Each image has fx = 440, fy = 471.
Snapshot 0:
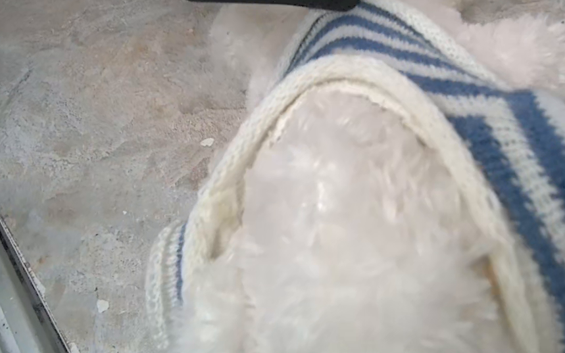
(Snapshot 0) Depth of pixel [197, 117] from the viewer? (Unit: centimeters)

32.6 cm

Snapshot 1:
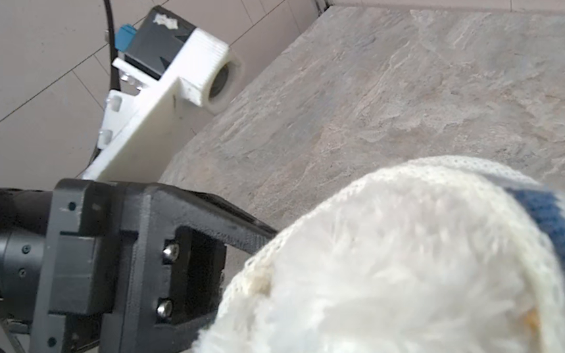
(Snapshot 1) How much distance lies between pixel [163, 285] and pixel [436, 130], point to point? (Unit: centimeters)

42.6 cm

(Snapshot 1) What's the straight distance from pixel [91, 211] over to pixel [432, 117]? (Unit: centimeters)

46.0 cm

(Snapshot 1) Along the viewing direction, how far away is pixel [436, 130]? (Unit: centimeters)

52.9 cm

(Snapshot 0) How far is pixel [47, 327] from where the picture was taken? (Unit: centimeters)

28.5 cm

